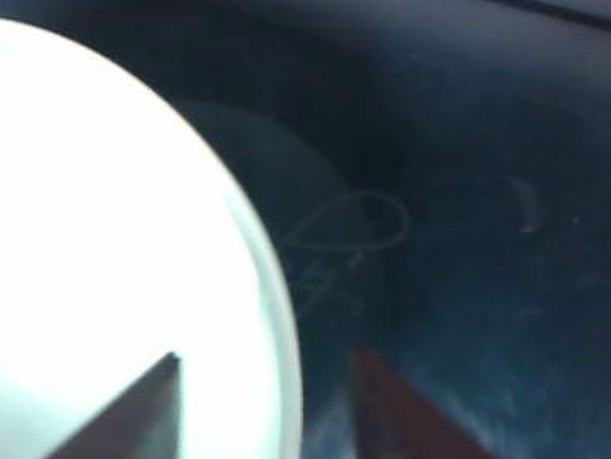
what is distance of the surface at (103, 198) to the camera
(Unit: cm) Round it. Answer in JSON. Answer: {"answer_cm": 16}
How far does the camera sit from the surface at (77, 87), in cm? Round it. Answer in JSON. Answer: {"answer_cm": 13}
Is the separation between the surface at (371, 323) and the camera under 20 cm? Answer in JSON. Answer: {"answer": true}
Q: distance between the surface at (297, 302) and the surface at (2, 241), in cm? Round it. Answer in JSON. Answer: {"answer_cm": 7}
What distance separates the surface at (587, 207) from the camera, in cm? Round it. Answer in JSON. Answer: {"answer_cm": 15}
what is distance of the surface at (297, 302) to the camera
(Unit: cm) Round it. Answer in JSON. Answer: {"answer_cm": 16}
Depth reading at the surface at (2, 241), in cm? Round it. Answer in JSON. Answer: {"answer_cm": 16}
how about the surface at (275, 172), is it farther than 10 cm from the camera
Answer in JSON. Answer: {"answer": true}
